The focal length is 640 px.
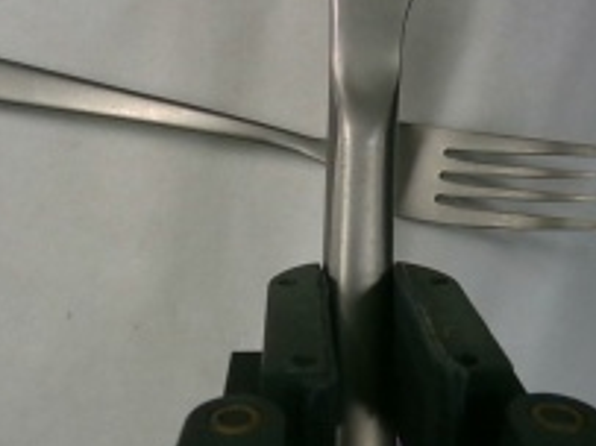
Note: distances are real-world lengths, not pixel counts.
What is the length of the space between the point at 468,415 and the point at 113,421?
0.351 ft

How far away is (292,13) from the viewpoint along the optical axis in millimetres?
164

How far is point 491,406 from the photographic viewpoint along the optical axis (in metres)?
0.07

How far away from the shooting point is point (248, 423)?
65 millimetres

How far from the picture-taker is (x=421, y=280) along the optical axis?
9.0 centimetres

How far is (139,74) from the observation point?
0.16 metres

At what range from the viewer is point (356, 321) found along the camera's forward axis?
90 mm

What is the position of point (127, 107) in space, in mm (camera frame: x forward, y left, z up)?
(158, 41, 28)

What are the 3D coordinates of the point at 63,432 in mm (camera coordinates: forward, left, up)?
(150, 57, -51)

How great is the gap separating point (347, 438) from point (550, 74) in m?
0.12

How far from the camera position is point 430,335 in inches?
3.02

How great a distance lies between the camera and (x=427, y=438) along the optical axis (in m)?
0.07

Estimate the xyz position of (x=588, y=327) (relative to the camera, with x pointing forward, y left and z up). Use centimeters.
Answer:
(15.8, -7.3, -2.6)

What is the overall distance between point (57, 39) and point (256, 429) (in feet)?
0.42

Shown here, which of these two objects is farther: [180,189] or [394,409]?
[180,189]

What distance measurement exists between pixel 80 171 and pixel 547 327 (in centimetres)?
12.2

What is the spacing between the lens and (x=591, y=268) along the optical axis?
16.0cm

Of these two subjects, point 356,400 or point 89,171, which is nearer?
point 356,400

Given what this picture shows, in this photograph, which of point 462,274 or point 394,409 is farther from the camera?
point 462,274

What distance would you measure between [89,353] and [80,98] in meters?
0.06

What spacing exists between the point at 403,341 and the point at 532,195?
3.54 inches
